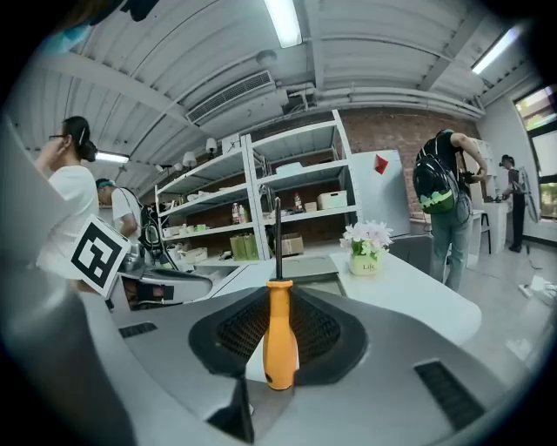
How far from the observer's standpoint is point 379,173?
3.361 ft

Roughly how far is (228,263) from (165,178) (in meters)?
2.863

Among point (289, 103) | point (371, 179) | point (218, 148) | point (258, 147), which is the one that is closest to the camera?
point (371, 179)

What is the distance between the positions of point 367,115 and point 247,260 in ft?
8.923

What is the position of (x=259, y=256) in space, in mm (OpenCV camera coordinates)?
(-206, 353, 1355)

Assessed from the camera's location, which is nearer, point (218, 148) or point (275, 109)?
point (275, 109)

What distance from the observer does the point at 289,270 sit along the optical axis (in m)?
0.487

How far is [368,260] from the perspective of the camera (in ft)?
1.297

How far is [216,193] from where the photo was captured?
1441 millimetres

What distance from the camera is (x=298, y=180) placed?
150.1 cm

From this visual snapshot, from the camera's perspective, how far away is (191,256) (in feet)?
5.313

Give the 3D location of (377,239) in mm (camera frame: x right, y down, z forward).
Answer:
(304, 52, 353)

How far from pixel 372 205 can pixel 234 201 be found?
1.894 metres

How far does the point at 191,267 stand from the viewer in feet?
6.699

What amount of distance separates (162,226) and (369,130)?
12.482 ft

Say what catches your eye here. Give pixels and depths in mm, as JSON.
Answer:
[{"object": "screwdriver", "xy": [280, 335], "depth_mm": 95}]

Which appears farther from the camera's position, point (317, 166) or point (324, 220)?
point (324, 220)

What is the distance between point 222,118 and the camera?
148.4cm
